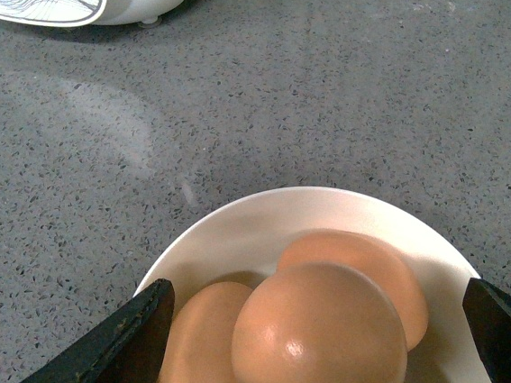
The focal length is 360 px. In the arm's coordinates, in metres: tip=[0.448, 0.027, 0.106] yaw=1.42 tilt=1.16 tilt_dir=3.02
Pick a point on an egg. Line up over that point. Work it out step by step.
Egg: at (320, 353)
Where the gripper would land: (310, 289)
Gap right in the picture ≈ 0.001 m
Gap up in the picture ≈ -0.022 m
Picture right, in the arm's axes = (cos(yaw), sin(yaw)) = (cos(1.42), sin(1.42)) = (0.150, 0.989)
Picture up, in the arm's axes = (-sin(yaw), cos(yaw)) = (-0.989, 0.150)
Move = gap right × picture right + gap up × picture up = 0.001 × (0.150, 0.989) + (-0.022) × (-0.989, 0.150) = (0.022, -0.002) m
New position = tip + move = (0.448, 0.027) + (0.022, -0.002) = (0.470, 0.025) m
Length of the move = √(0.022² + (-0.002)²) = 0.022 m
Lined up before the move (within 0.02 m)? 0.022 ≥ 0.02, so no
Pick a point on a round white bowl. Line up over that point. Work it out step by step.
Round white bowl: at (236, 244)
Where the gripper would land: (310, 289)
Gap right in the picture ≈ -0.025 m
Gap up in the picture ≈ 0.026 m
Picture right, in the arm's axes = (cos(yaw), sin(yaw)) = (cos(1.42), sin(1.42)) = (0.150, 0.989)
Picture up, in the arm's axes = (-sin(yaw), cos(yaw)) = (-0.989, 0.150)
Move = gap right × picture right + gap up × picture up = -0.025 × (0.150, 0.989) + 0.026 × (-0.989, 0.150) = (-0.029, -0.021) m
New position = tip + move = (0.448, 0.027) + (-0.029, -0.021) = (0.419, 0.006) m
Length of the move = √((-0.029)² + (-0.021)²) = 0.036 m
Lined up before the move (within 0.02 m)? 0.036 ≥ 0.02, so no
